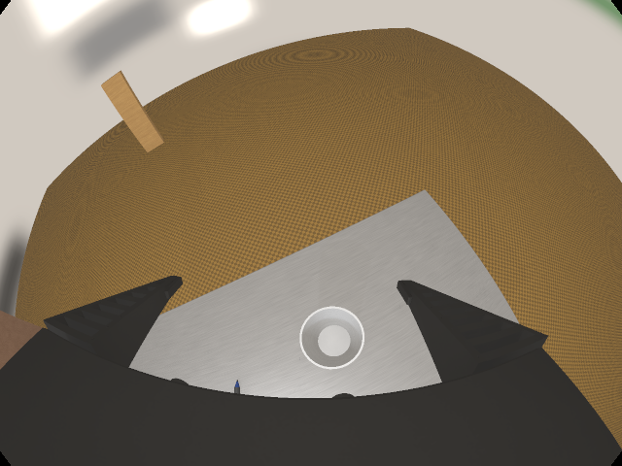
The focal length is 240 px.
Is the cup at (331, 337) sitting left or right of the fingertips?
right
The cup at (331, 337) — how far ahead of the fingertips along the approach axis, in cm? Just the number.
21.9
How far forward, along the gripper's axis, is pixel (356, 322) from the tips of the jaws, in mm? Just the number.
168
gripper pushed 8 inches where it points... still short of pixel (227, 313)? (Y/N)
Y
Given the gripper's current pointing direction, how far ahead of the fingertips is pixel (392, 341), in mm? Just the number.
200
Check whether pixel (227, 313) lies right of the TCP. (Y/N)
N
